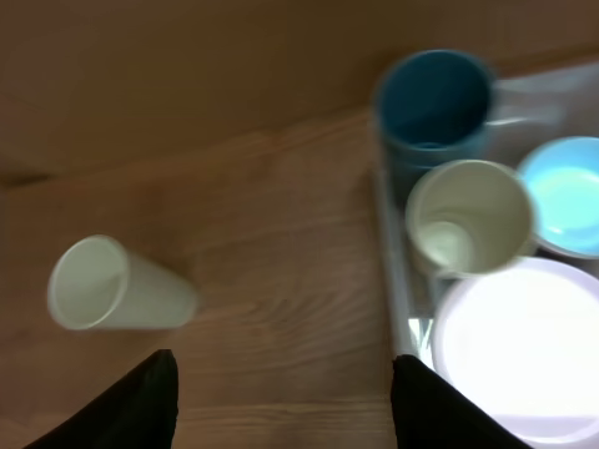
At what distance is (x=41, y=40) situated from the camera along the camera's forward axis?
1.325 feet

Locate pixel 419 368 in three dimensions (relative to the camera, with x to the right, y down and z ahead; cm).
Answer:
(2.5, 2.9, 8.3)

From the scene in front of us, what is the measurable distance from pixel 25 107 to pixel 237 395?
17.77 inches

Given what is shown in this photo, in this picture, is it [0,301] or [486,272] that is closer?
[486,272]

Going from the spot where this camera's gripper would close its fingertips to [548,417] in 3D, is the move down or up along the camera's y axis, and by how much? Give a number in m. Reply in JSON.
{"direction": "down", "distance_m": 0.147}

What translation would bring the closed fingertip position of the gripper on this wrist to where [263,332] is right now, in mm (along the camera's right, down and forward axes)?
(-41, 101, 410)

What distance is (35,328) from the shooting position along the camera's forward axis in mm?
594

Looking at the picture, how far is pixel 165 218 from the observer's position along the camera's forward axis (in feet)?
1.953

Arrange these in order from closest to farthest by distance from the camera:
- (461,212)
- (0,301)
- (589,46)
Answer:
1. (461,212)
2. (589,46)
3. (0,301)

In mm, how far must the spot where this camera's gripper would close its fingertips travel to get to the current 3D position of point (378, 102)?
275

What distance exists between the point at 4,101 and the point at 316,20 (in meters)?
0.396

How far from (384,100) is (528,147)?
21.5cm

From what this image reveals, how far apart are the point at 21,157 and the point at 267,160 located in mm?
389

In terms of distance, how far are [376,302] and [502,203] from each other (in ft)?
0.675

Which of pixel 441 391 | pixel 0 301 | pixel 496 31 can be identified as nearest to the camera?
pixel 441 391

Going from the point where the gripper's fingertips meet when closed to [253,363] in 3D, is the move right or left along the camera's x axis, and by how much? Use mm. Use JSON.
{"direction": "left", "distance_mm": 53}

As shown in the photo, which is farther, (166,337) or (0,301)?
(0,301)

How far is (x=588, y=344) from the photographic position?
0.392 meters

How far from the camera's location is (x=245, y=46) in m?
0.441

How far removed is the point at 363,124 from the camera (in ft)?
1.837

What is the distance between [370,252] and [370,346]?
4.37 inches

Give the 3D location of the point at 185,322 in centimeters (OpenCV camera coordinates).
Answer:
(-15.1, 13.0, 53.2)

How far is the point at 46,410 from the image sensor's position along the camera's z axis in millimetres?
546

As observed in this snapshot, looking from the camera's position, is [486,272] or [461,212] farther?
[461,212]

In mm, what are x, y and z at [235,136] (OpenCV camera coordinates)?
(-97, -132, 608)

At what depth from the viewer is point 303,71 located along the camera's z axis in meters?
0.490

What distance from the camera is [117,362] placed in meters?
0.542
